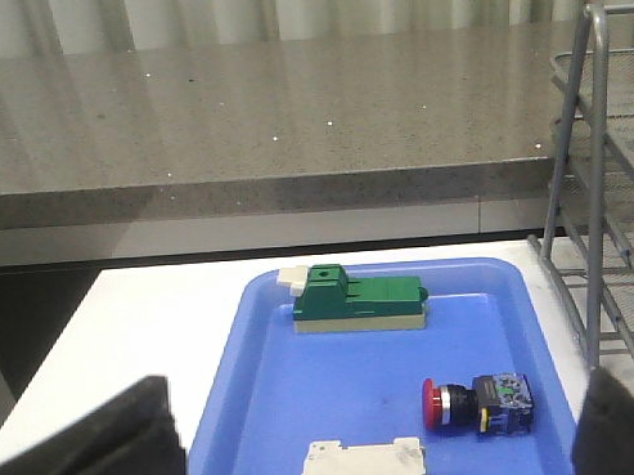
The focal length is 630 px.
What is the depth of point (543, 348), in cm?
49.0
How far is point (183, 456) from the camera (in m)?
0.10
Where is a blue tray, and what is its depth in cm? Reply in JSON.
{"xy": [288, 389], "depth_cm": 51.2}
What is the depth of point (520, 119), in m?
0.74
